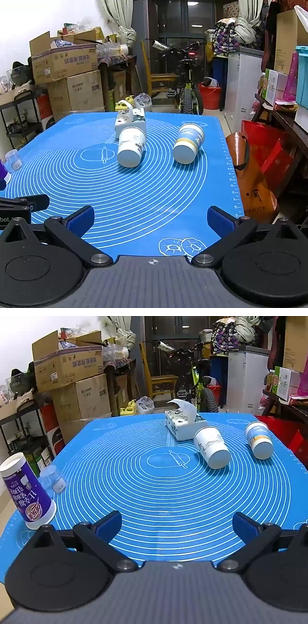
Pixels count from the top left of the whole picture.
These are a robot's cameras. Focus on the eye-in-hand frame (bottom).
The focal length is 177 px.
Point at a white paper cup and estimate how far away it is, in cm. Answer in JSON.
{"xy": [211, 448], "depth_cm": 33.6}
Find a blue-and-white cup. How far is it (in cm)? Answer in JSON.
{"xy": [259, 439], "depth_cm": 36.2}
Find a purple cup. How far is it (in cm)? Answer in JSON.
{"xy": [27, 490], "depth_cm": 20.1}
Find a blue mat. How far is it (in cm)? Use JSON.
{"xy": [168, 496], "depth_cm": 30.0}
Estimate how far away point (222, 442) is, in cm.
34.2
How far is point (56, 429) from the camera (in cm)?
100.9
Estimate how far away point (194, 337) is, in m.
2.396
